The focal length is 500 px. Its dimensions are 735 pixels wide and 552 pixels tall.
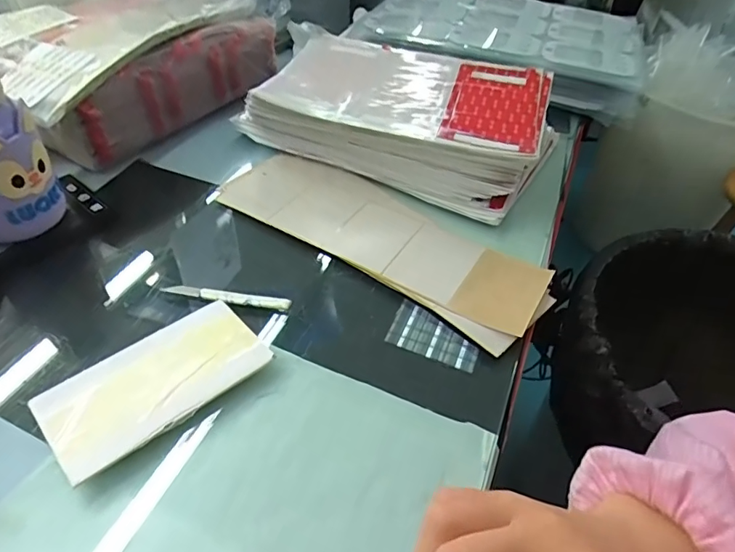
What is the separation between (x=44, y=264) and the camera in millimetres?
523

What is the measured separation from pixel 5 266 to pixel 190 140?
249 mm

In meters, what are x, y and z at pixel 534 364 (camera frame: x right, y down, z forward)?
(0.296, 0.157, 0.880)

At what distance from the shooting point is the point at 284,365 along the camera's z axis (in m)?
0.39

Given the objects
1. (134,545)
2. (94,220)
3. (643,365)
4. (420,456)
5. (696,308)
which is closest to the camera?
(134,545)

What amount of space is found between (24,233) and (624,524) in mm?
513

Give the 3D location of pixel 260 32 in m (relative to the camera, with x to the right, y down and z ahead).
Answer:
(-0.141, -0.321, 0.656)

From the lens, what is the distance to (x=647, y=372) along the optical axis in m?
1.08

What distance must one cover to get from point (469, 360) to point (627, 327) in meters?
0.74

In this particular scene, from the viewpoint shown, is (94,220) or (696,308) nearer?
(94,220)

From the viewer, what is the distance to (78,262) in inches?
21.39

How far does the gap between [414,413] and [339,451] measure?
0.06 metres

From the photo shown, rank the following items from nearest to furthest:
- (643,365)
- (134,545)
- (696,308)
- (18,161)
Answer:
(134,545) → (18,161) → (696,308) → (643,365)

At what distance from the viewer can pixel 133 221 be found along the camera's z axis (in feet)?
1.98

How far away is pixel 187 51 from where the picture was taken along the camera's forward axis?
592 mm

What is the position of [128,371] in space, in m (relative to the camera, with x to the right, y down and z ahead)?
(-0.174, 0.070, 0.363)

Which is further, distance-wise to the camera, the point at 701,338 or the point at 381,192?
the point at 701,338

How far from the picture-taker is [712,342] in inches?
39.41

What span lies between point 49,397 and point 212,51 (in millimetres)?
460

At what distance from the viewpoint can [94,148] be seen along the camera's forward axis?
1.782ft

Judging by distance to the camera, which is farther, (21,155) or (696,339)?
(696,339)

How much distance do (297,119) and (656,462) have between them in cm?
44.4

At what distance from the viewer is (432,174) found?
0.52m
